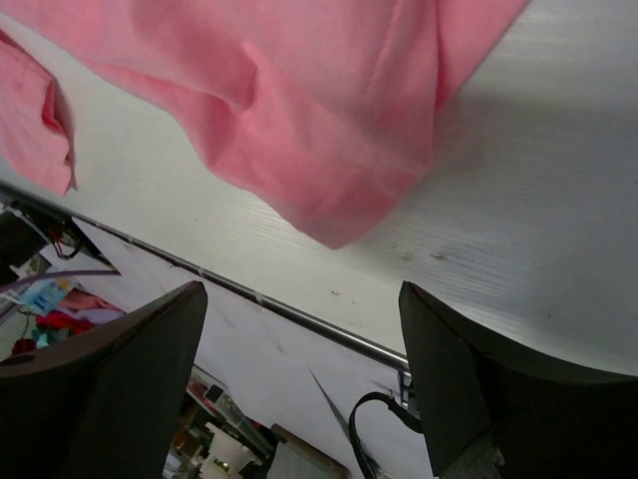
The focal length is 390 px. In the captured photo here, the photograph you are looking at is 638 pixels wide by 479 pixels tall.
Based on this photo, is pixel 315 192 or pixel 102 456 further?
pixel 315 192

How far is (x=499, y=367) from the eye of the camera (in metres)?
0.070

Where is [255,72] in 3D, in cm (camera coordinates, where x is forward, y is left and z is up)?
(14.3, 2.3, 6.4)

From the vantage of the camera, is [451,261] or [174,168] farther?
[174,168]

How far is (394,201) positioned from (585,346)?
0.330ft

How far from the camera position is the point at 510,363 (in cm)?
7.3

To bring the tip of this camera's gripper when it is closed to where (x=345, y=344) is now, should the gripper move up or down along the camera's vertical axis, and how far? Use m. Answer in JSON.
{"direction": "down", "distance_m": 0.055}

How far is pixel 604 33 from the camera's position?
0.283ft

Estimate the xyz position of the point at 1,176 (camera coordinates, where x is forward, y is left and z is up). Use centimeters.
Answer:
(47.4, 39.0, 8.5)

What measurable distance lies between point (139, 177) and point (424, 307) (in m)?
0.229

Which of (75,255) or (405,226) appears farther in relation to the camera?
(75,255)

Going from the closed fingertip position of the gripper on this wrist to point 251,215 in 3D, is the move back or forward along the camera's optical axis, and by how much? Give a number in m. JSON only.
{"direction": "forward", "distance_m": 0.076}

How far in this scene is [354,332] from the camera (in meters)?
0.266

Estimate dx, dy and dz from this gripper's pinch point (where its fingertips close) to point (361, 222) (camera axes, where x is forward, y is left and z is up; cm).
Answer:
(1.7, -2.4, 2.7)

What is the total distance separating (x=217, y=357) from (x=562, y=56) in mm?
568

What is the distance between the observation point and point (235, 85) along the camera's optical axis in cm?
14.3

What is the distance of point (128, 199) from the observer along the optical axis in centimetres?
30.8

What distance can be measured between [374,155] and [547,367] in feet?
0.309

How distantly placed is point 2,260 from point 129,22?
459mm

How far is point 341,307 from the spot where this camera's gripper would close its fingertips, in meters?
0.104

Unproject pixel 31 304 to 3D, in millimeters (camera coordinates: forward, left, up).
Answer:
(721, 537, -111)

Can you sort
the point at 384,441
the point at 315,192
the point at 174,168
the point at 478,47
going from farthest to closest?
the point at 384,441
the point at 174,168
the point at 315,192
the point at 478,47

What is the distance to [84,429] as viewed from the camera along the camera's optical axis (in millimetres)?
71

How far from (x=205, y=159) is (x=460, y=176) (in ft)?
0.339

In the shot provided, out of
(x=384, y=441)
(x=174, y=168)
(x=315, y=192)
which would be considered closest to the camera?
(x=315, y=192)

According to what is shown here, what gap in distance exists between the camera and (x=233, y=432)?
39.16 inches

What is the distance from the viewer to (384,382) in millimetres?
290
